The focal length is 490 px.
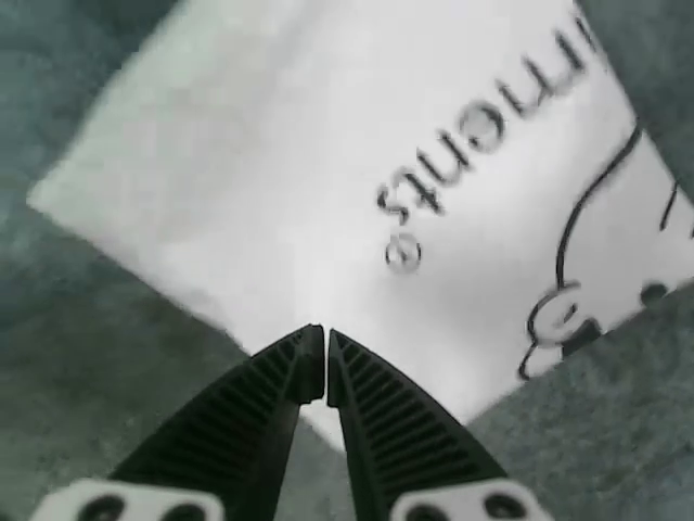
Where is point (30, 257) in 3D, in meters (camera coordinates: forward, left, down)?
(0.182, 0.122, -0.001)

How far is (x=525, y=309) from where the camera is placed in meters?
0.192

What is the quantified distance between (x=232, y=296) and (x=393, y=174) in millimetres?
77

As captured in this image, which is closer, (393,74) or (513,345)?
(393,74)

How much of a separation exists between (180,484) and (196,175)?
11.7 cm

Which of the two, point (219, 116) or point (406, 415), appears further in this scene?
point (219, 116)

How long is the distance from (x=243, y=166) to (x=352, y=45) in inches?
2.13

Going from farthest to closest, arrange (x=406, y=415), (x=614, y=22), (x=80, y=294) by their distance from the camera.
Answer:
(x=80, y=294) → (x=614, y=22) → (x=406, y=415)

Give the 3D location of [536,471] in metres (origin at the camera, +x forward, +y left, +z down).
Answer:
(0.223, -0.081, 0.095)

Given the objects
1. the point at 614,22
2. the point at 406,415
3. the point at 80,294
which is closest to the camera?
the point at 406,415

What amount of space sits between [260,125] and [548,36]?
0.096 m

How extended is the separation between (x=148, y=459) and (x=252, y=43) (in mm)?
125

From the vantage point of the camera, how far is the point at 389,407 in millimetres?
101

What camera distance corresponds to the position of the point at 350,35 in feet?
0.503

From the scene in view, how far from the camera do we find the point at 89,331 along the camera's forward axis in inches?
7.67

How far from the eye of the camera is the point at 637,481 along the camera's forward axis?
0.737 ft

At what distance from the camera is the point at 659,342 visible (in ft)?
0.647

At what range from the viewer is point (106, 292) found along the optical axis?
188mm

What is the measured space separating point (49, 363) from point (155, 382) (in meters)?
0.043

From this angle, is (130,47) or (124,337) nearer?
(130,47)

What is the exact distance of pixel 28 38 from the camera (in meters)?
0.153

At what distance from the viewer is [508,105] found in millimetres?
162

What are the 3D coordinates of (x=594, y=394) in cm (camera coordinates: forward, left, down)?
(20.7, -10.0, 5.6)
